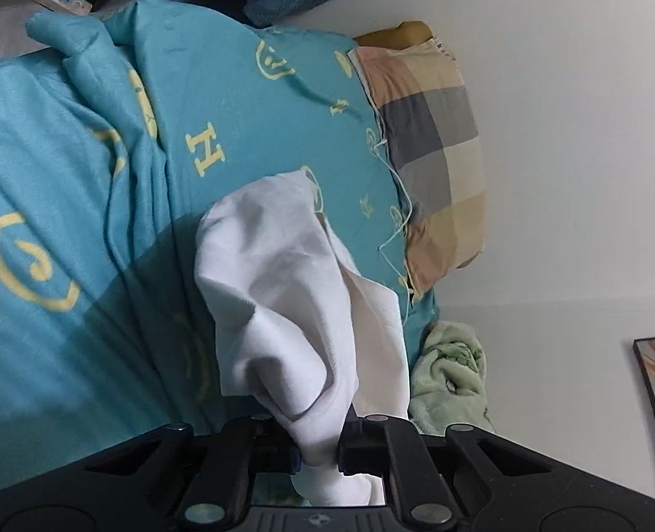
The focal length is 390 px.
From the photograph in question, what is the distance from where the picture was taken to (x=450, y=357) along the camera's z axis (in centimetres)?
98.7

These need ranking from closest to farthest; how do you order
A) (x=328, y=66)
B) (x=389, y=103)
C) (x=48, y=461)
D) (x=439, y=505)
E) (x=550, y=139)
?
(x=439, y=505) → (x=48, y=461) → (x=328, y=66) → (x=389, y=103) → (x=550, y=139)

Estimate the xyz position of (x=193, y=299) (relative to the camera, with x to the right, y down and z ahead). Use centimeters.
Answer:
(-10.4, 2.4, 28.6)

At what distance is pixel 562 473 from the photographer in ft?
0.201

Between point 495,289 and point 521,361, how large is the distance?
13.72 inches

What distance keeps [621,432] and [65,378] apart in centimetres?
130.1

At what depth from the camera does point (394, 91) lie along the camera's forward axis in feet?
3.009

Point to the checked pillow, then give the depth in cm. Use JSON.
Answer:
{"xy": [430, 155], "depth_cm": 101.2}

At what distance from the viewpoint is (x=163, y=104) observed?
284 millimetres

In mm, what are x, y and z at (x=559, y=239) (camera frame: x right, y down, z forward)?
(879, -123, 1282)

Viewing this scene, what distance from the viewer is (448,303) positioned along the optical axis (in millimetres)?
1579

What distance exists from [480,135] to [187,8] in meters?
1.090

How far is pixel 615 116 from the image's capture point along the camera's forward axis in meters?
0.978

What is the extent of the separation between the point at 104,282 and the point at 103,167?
81 millimetres

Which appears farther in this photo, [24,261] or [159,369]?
[159,369]

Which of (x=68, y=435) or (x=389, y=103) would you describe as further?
(x=389, y=103)

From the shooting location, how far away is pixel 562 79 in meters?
0.990

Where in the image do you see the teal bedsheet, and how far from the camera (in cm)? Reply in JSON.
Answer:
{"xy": [31, 196], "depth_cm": 18.3}

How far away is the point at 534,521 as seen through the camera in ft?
0.160

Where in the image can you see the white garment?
(295, 284)
